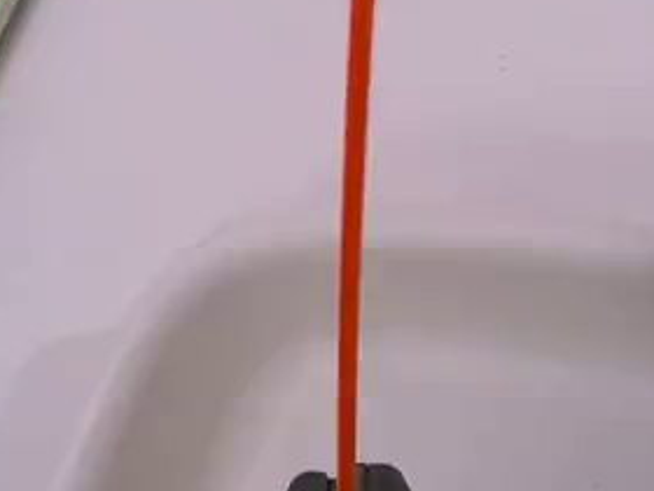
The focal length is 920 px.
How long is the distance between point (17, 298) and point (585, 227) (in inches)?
6.68

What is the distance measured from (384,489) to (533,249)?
0.409 ft

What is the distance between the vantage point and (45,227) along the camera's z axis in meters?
0.29

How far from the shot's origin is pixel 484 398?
22.3 cm

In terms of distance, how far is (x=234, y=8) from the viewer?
0.31 m

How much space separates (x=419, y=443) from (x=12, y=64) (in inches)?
8.10

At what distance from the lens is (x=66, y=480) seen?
0.678ft

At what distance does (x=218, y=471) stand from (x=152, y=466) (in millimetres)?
19

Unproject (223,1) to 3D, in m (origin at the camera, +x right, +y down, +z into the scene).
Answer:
(-0.036, -0.084, 0.312)

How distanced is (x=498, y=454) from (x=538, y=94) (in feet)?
0.34

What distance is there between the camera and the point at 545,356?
22.2 centimetres

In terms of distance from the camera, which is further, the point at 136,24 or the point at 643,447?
the point at 136,24

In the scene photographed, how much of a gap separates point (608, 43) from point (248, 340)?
13.2 centimetres

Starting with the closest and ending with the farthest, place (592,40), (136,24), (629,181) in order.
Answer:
(629,181) < (592,40) < (136,24)

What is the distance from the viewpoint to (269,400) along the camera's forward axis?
9.38 inches

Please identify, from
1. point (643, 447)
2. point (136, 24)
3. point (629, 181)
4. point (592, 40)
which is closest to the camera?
point (643, 447)

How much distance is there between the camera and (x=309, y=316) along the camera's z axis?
0.23 m

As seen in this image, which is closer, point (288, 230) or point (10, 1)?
point (288, 230)

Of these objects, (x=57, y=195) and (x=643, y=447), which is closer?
(x=643, y=447)

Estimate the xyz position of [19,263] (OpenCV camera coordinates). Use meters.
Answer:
(-0.096, 0.005, 0.290)

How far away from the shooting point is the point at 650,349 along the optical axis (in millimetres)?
210

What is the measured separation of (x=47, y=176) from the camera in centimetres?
30.2

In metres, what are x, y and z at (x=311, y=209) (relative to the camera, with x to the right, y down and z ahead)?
(-0.004, -0.011, 0.266)
